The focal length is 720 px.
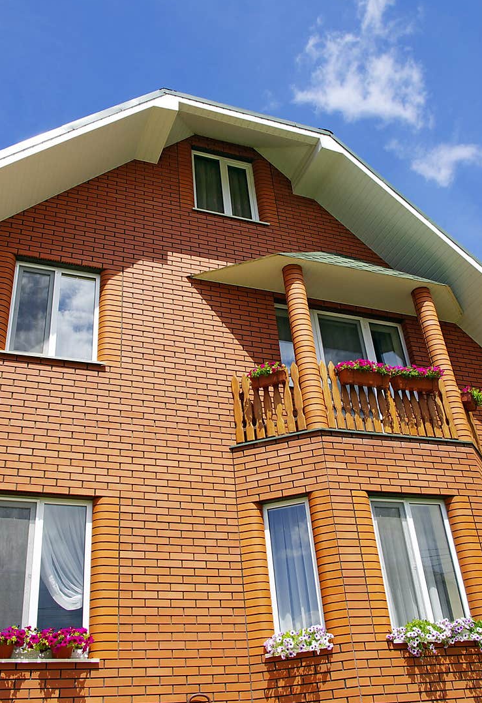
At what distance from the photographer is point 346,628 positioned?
8.67 meters

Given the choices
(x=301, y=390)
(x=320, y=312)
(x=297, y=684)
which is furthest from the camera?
(x=320, y=312)

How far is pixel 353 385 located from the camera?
1089cm

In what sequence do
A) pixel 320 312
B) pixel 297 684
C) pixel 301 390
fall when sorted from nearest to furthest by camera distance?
pixel 297 684, pixel 301 390, pixel 320 312

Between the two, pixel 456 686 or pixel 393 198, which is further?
pixel 393 198

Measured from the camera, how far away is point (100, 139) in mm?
11794

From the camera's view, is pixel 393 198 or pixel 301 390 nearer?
pixel 301 390

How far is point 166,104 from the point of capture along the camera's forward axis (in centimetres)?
1234

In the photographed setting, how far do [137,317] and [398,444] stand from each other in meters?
4.38

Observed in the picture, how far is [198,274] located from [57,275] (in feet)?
7.60

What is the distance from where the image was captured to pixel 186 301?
38.5ft

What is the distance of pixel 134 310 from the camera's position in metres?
11.2

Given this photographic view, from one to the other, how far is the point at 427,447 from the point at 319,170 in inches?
237

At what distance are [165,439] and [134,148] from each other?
5601 millimetres

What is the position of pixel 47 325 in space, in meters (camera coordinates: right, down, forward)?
(-2.88, -0.38, 10.67)

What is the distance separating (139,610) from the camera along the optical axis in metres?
8.71

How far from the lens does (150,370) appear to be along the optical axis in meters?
10.7

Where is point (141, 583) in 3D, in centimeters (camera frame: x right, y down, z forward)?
(-123, 289, 890)

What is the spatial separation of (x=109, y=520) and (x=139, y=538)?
17.4 inches

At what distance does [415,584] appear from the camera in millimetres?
9502

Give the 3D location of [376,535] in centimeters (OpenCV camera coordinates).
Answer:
(183, 249, 971)

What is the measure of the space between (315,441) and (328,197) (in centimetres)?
601

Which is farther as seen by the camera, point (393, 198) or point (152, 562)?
point (393, 198)
